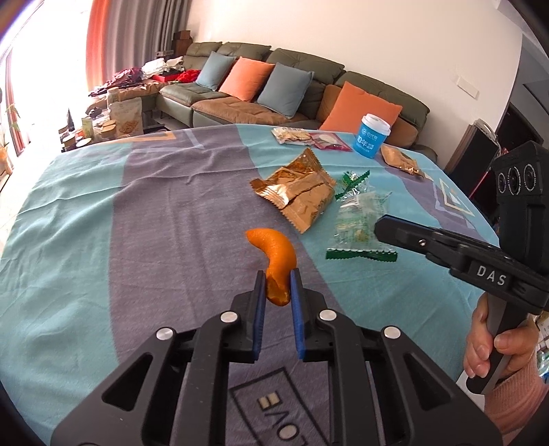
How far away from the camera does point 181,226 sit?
0.170 metres

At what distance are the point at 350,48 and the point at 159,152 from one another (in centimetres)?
175.4

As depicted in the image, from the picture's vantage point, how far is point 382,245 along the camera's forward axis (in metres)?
0.150

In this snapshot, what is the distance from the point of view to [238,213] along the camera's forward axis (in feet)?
0.647

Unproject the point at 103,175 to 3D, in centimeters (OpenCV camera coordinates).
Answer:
(-20.8, -5.5, 18.6)

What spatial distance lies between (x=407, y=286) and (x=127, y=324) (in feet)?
0.804

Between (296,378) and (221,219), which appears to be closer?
(296,378)

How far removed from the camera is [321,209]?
21.0cm

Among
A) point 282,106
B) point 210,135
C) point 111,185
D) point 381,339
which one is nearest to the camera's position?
point 381,339

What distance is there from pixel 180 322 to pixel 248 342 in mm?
75

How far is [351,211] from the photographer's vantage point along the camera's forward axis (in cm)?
16.5

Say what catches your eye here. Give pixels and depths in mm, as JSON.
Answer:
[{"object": "blue lidded cup", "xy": [372, 140], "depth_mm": 343}, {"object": "curled orange peel", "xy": [274, 250], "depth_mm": 136}, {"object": "torn gold wrapper", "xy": [298, 195], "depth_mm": 202}, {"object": "gold packet", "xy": [399, 159], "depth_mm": 387}]

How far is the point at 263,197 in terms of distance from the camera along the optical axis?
0.208m

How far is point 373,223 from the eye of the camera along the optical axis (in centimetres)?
15.3

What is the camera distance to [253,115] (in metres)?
1.229

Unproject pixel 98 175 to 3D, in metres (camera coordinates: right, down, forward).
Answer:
(-0.217, -0.056, 0.184)

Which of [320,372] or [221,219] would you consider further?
[221,219]
